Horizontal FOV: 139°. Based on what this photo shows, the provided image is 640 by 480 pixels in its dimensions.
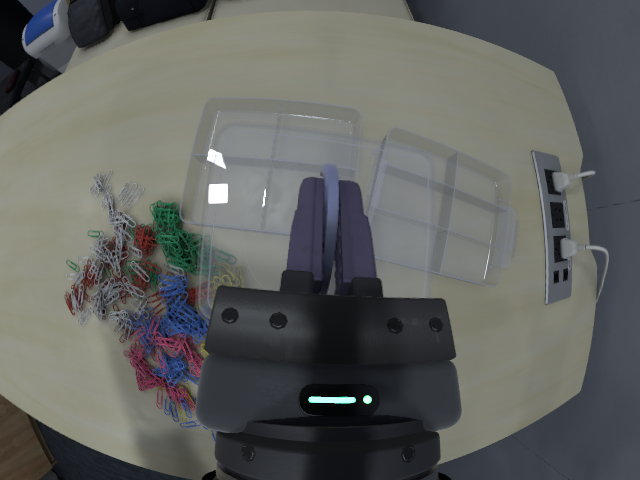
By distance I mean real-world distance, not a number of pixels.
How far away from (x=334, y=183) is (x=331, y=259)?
34 millimetres

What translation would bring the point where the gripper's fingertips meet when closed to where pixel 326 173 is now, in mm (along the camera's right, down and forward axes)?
(-2, -7, -7)

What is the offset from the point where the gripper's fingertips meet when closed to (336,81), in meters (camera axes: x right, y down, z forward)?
(0.013, -0.146, 0.119)

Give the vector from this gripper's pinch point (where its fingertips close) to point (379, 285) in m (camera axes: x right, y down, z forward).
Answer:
(0.015, 0.039, -0.043)

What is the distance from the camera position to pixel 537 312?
0.814 feet

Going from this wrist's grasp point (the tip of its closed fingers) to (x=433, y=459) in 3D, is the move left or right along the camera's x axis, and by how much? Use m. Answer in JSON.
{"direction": "right", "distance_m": 0.021}

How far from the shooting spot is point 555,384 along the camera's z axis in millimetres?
246

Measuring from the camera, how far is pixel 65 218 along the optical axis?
21.6 centimetres

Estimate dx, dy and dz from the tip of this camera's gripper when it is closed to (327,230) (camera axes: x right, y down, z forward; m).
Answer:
(-0.001, 0.020, -0.020)

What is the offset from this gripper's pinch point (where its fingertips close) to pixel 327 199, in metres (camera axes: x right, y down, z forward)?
(-0.001, 0.007, -0.017)

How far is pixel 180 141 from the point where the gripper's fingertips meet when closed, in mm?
197

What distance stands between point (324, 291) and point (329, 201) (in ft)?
0.137

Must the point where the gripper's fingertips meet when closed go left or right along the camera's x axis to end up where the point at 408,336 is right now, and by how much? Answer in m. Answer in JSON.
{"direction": "right", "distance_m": 0.019}

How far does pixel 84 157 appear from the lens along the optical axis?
0.730ft

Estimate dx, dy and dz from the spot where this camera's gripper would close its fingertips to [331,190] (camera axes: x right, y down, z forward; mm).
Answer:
(0, 2, -15)

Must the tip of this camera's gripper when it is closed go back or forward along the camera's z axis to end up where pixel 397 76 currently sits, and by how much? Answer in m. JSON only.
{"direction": "forward", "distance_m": 0.124}

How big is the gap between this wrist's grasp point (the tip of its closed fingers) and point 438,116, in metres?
0.212

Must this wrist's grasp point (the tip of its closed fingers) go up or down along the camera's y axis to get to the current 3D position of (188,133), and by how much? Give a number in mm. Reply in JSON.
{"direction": "up", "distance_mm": 86}

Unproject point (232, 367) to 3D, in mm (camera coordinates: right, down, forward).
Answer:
(-21, 30, 55)
